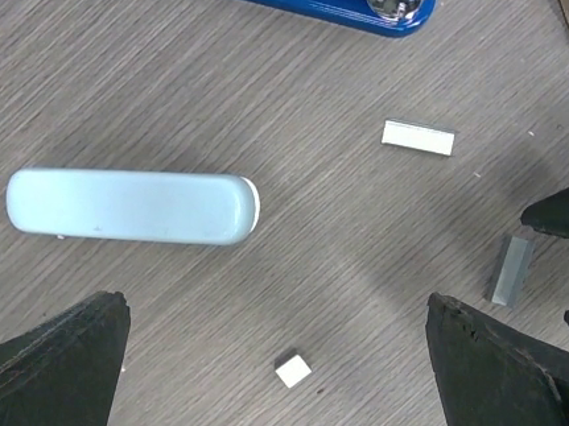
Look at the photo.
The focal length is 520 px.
From where this photo was taken, how far away is the pale blue stapler in centimetres? Digits only.
Answer: 20.6
Can I get the width of the pale blue stapler in centimetres? Digits only.
Answer: 2.7
What size is the pale blue stapler along its longest edge in centimetres? Digits only.
Answer: 10.6
